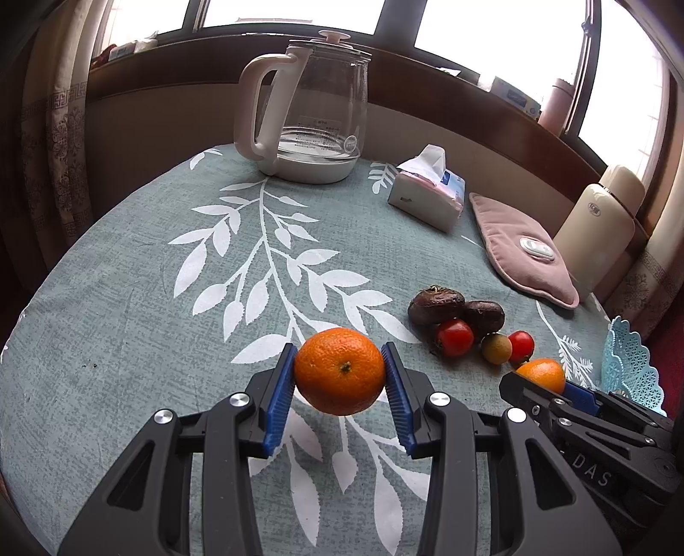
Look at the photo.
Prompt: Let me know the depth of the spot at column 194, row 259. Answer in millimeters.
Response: 176

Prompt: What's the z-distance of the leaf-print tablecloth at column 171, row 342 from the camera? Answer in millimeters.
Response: 131

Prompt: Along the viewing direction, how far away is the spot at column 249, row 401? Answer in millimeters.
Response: 74

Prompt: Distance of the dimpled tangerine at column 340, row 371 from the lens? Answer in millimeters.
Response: 97

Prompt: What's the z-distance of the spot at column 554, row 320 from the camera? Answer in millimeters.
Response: 237

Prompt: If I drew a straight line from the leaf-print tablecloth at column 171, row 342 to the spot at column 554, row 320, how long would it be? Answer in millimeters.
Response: 375

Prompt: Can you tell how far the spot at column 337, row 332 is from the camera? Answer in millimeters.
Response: 110

